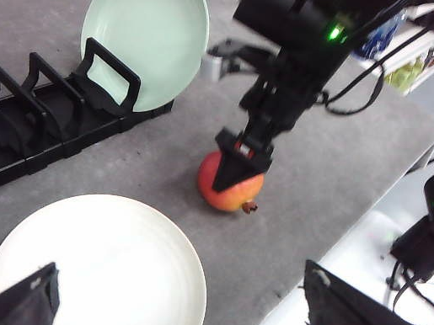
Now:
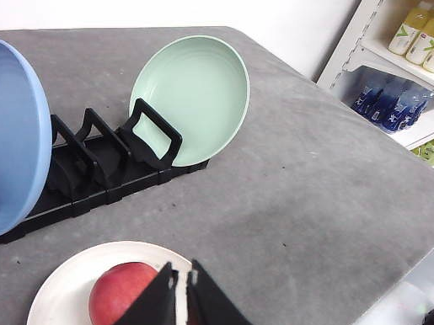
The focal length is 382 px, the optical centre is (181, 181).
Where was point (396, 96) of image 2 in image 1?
hidden
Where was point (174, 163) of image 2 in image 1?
[134, 109]
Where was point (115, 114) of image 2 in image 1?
[67, 57]
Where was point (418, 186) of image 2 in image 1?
[388, 114]
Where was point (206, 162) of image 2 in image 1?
[170, 104]
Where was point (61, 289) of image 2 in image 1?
[21, 251]
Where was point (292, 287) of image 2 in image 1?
[262, 226]
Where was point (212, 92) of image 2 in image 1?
[170, 26]
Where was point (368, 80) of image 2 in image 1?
hidden
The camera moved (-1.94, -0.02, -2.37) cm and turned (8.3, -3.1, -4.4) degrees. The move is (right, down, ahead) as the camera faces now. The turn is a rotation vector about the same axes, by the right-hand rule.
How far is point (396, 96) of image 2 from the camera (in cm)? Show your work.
Match in image 1: hidden, so can't triangulate
Depth ≈ 175.1 cm
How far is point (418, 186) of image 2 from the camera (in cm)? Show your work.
Match in image 1: (388, 114)
Lens distortion: small
Corrected for the turn = (388, 114) rotated by (-8.3, 3.1, 4.4) degrees = (415, 186)
Parallax in x = 415 − 418 = -3 px, too small to triangulate
Depth ≈ 77.9 cm
